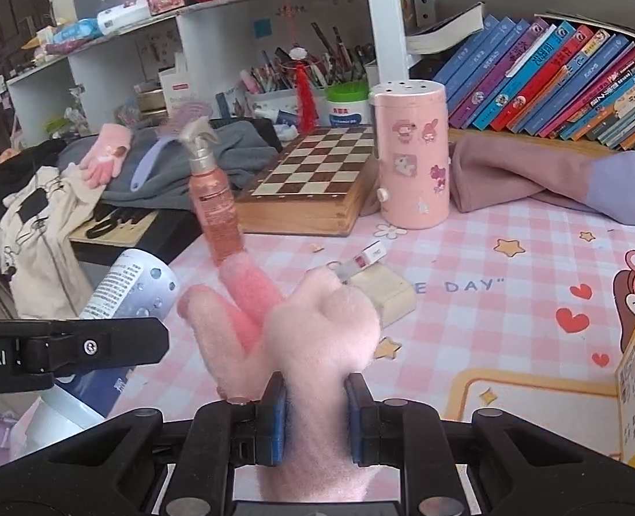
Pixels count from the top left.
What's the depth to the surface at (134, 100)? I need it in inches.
42.3 inches
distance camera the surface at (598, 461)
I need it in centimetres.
5.9 centimetres
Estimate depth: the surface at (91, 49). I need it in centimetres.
91.4 centimetres
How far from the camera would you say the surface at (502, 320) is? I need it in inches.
14.2 inches
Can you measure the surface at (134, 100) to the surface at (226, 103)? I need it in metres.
0.402 metres
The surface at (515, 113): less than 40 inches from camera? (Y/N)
Y
